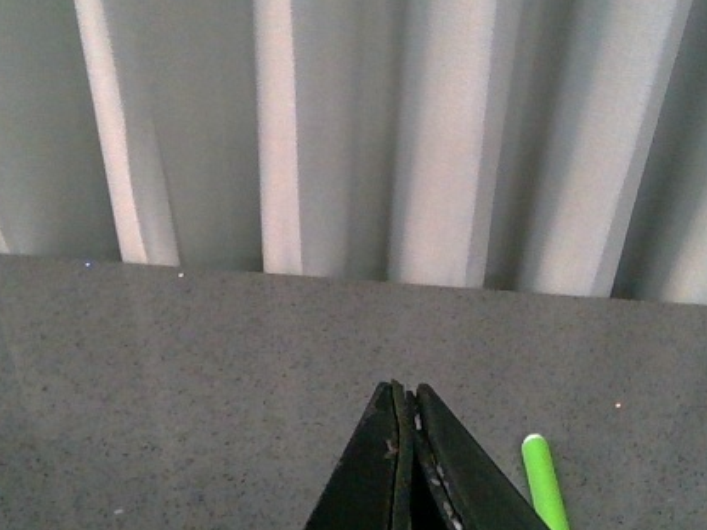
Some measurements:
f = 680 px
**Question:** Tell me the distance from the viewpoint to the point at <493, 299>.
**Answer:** about 21.4 inches

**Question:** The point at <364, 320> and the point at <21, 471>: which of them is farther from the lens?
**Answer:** the point at <364, 320>

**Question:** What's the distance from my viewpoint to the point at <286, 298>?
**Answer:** about 21.1 inches

